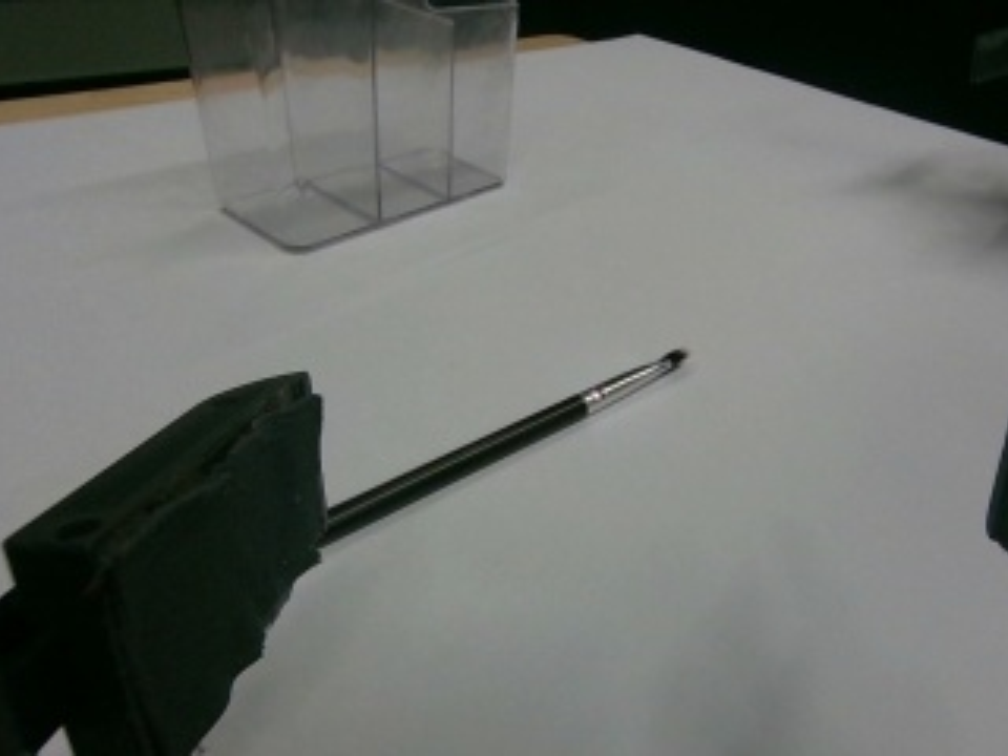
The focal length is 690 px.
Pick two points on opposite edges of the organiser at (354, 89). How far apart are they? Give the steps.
True span ≈ 13.2 cm
Edges: (203, 124), (508, 124)
Span in the image = 508 - 203 = 305 px
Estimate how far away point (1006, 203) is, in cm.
45.1
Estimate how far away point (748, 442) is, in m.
0.223
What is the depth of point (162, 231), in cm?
27.6
